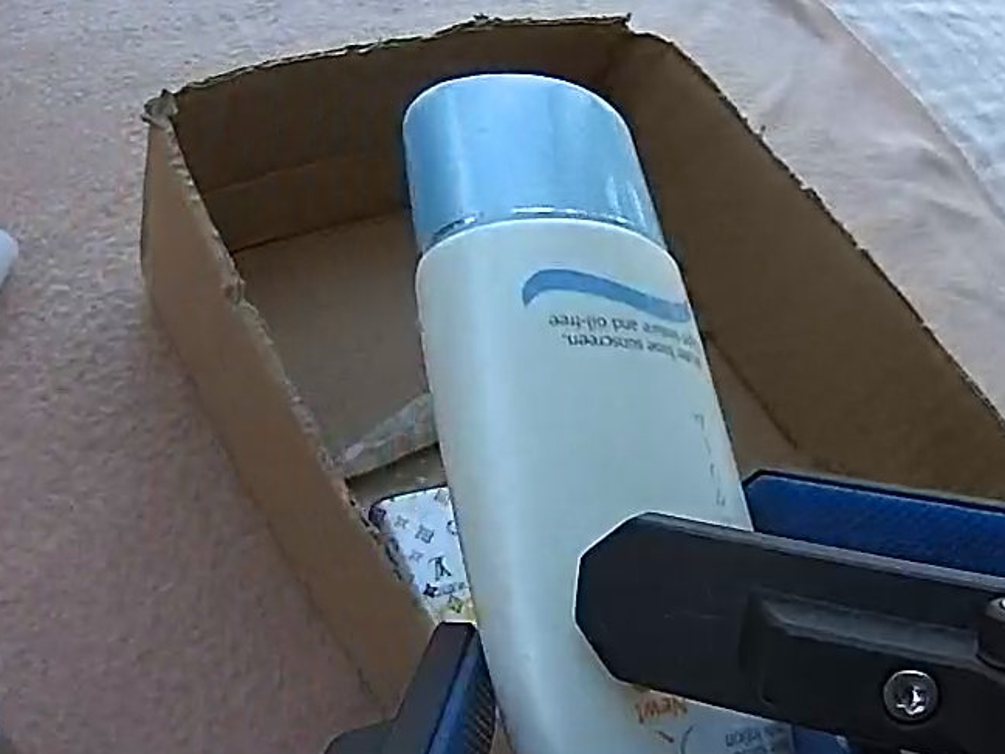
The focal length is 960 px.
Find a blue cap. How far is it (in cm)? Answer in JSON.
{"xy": [496, 150], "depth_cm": 13.0}
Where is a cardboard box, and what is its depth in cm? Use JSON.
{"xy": [271, 220], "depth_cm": 25.2}
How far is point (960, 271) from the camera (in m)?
0.419
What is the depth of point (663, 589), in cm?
9.4
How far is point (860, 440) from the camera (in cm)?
28.9
